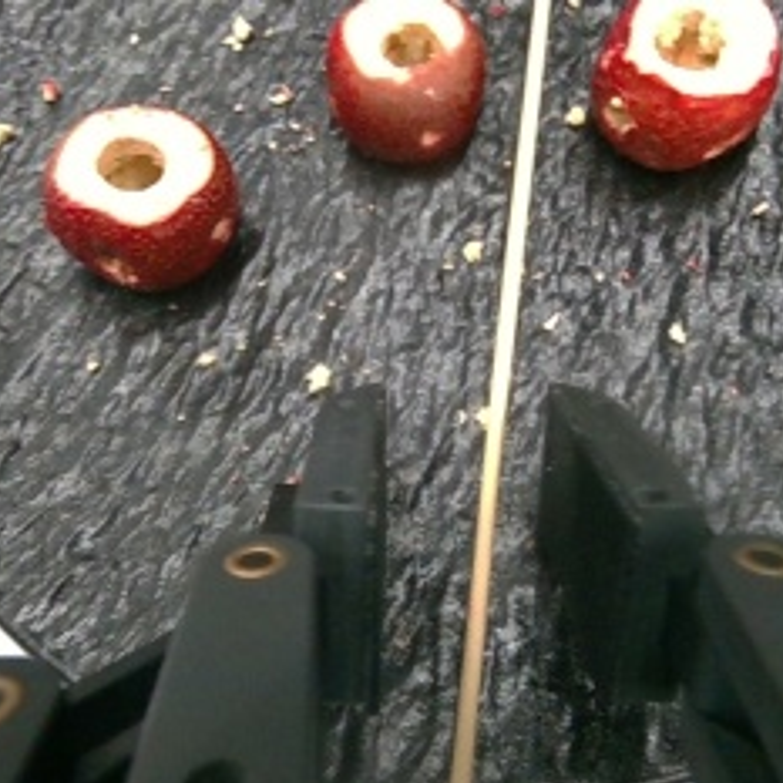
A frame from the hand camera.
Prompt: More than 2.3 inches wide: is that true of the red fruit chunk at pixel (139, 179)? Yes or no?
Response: no

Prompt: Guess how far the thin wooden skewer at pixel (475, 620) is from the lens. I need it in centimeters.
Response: about 10.8 centimeters

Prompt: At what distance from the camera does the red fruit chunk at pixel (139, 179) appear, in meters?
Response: about 0.122 meters

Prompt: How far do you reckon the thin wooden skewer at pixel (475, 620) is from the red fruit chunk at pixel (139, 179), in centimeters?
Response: about 9.0 centimeters

